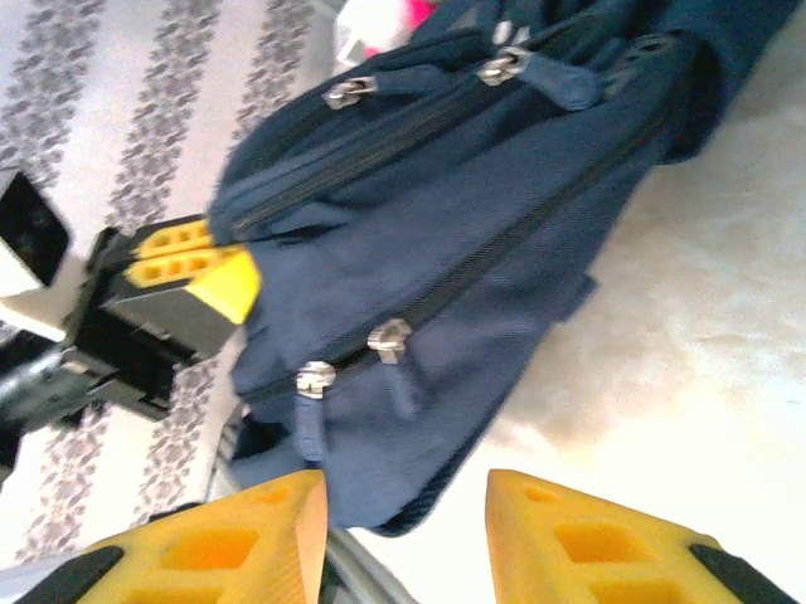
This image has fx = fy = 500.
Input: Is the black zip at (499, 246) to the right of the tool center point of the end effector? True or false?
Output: true
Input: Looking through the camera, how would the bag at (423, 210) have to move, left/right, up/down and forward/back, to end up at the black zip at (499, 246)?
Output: 2.8 centimetres right, 1.3 centimetres down, 0.1 centimetres forward
